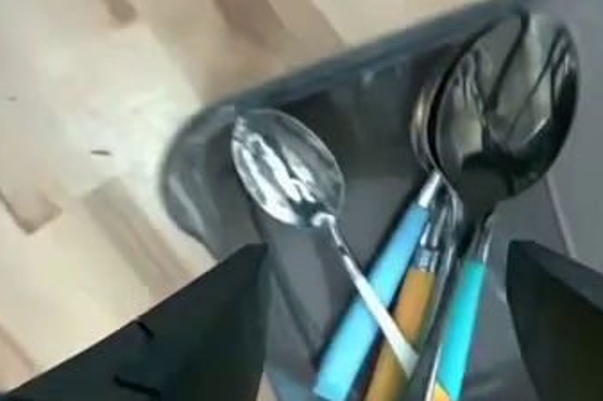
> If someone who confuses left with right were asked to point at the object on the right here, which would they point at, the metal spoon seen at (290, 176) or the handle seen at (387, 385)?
The metal spoon.
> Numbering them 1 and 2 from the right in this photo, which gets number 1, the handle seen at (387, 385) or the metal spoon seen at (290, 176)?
The handle.
